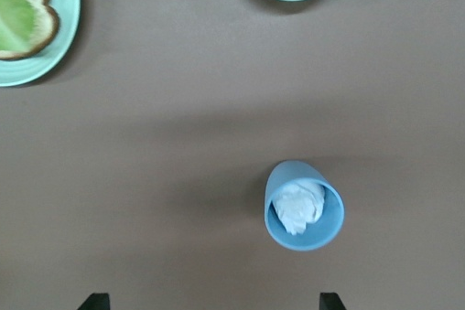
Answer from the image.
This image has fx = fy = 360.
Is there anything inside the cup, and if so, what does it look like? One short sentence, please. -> A crumpled white object, like a wad of tissue or cloth, is inside the blue cup.
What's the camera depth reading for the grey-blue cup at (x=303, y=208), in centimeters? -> 39.4
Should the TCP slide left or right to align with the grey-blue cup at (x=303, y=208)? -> right
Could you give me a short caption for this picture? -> Gripper's view of a sparse grey tabletop
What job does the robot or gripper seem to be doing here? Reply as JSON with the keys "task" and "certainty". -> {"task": "possibly picking up or tidying items on a tabletop, with the gripper open and holding nothing visible", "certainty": "low"}
